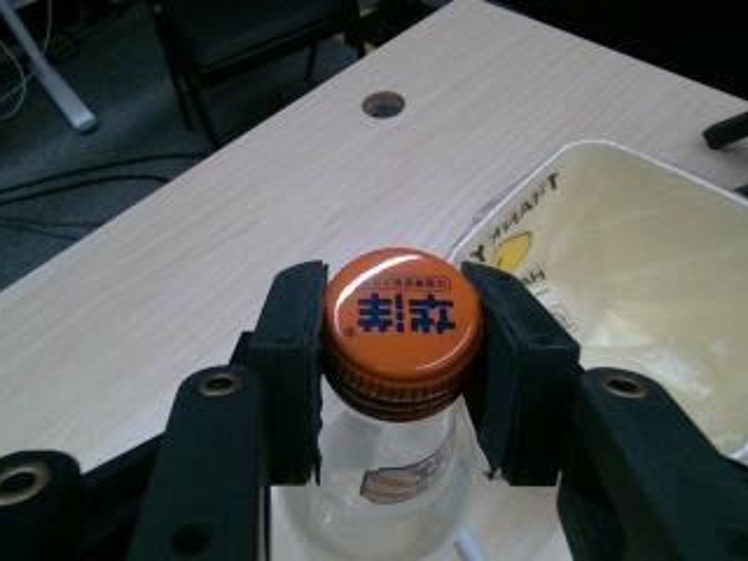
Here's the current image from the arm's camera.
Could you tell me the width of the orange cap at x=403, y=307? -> 2.6 cm
